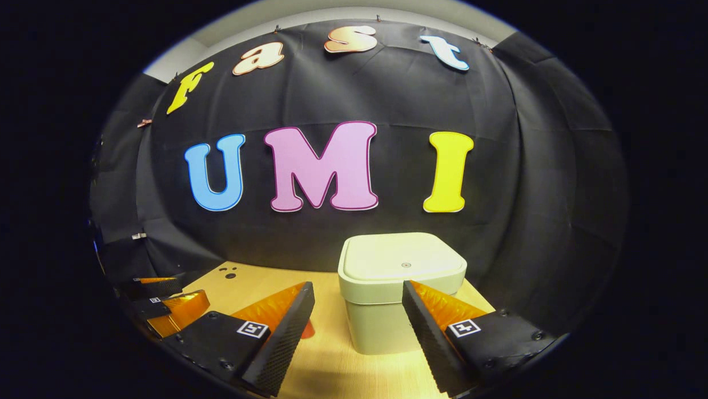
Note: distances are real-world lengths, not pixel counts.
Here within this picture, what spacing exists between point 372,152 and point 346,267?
0.390 m

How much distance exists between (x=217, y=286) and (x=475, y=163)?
112.9 centimetres

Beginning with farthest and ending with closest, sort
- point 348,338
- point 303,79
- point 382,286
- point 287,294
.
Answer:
point 303,79
point 348,338
point 382,286
point 287,294

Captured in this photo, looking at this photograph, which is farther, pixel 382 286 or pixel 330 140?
pixel 330 140

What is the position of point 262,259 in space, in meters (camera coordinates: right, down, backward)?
(-0.404, 0.297, -0.697)

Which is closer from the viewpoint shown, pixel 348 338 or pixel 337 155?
pixel 348 338

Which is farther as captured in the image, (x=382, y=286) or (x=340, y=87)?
(x=340, y=87)

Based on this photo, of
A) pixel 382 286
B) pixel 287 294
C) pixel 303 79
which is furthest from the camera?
pixel 303 79

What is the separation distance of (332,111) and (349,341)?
2.382 feet

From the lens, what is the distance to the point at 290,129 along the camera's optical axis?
50.8 cm

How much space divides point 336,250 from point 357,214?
18.0cm

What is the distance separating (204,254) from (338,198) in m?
0.819

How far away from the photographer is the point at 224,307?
39.6cm

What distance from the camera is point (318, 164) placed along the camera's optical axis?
537 mm

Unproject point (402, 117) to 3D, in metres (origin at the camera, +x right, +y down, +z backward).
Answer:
(0.144, -0.283, -0.492)

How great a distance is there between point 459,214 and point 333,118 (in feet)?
1.808

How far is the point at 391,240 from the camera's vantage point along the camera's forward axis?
355 mm

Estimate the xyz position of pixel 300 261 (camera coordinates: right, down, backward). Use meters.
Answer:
(-0.220, 0.282, -0.681)

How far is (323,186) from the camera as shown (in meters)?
0.557

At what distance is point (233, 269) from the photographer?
26.97 inches

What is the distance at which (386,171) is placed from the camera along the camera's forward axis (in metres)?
0.540

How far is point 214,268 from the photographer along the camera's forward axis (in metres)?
0.660

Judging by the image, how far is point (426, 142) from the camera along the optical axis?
50.8 cm
